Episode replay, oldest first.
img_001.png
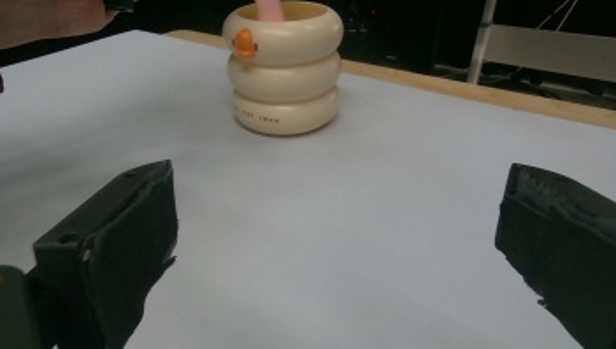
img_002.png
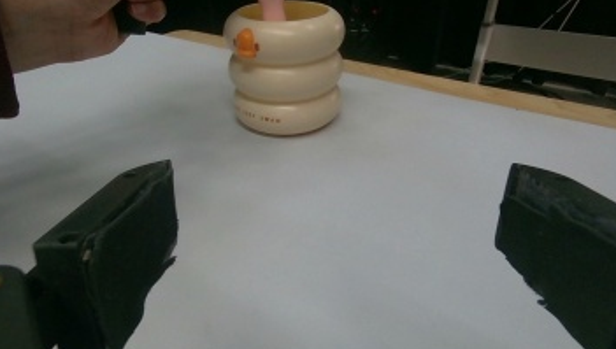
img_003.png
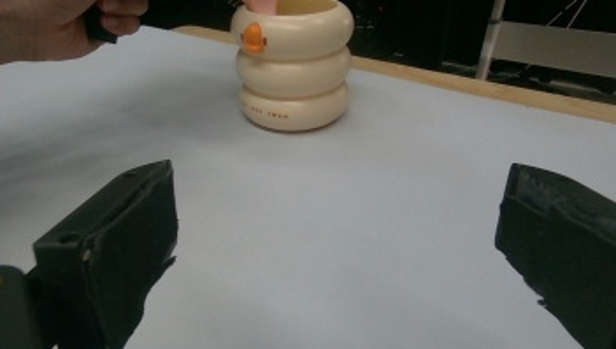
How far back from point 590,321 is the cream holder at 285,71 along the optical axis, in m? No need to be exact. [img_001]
0.23
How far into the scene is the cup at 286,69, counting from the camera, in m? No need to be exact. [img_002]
0.30
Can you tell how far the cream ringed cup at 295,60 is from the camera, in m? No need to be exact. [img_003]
0.30
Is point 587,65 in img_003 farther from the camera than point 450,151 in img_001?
Yes
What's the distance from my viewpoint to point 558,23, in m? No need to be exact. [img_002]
1.63
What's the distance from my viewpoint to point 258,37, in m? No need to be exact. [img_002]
0.29
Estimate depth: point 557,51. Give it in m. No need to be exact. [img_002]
1.45
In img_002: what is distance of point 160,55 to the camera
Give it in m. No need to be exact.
0.53
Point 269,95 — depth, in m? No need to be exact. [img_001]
0.31
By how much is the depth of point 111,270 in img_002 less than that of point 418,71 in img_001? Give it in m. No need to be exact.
1.75
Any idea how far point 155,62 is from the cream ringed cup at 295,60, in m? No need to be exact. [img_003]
0.28
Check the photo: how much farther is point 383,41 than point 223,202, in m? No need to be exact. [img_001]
1.82
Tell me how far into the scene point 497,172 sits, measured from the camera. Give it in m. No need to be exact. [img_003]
0.29
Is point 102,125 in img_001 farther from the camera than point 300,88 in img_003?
Yes
